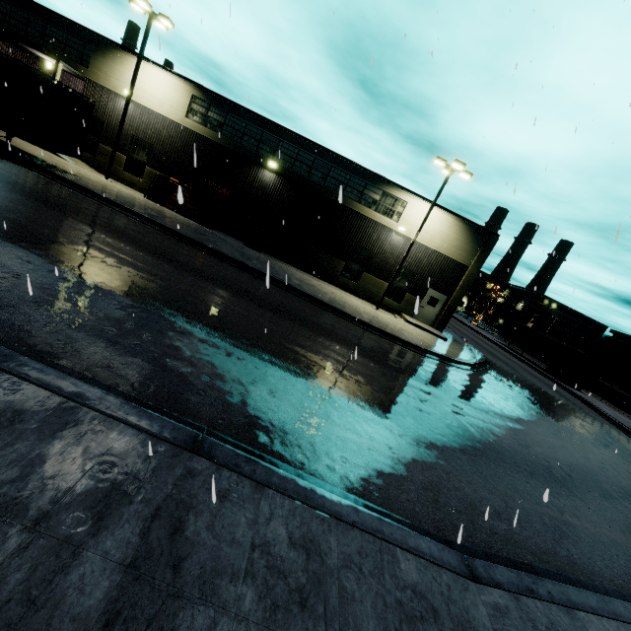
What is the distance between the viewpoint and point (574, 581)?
4.93m

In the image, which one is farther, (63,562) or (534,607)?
(534,607)

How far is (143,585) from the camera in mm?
2303

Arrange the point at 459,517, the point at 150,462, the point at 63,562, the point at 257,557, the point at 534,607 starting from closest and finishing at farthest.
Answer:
the point at 63,562 → the point at 257,557 → the point at 150,462 → the point at 534,607 → the point at 459,517

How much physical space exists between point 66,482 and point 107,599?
1039mm

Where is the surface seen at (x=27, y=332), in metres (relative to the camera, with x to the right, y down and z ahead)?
(-4.15, 0.25, 4.54)

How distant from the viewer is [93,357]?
4.69m

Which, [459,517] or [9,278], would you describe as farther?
[9,278]

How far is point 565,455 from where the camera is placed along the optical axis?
10984 millimetres

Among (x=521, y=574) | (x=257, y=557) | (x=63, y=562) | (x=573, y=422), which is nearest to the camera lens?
(x=63, y=562)

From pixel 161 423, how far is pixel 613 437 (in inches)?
979

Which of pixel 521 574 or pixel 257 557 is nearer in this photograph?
pixel 257 557

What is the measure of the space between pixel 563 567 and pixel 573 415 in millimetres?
17945

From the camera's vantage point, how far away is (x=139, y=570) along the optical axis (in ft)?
7.78

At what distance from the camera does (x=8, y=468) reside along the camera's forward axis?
8.53 feet

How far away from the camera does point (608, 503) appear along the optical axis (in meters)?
8.79

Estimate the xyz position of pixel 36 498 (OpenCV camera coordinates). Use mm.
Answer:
(-2205, 1448, 2498)

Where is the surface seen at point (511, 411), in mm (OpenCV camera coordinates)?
(8219, 4037, 13250)

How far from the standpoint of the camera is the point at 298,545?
3139mm

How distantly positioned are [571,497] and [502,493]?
3122mm

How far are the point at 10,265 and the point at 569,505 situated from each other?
13.2 m

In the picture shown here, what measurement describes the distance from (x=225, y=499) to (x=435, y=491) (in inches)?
158

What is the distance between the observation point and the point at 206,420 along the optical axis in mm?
4535
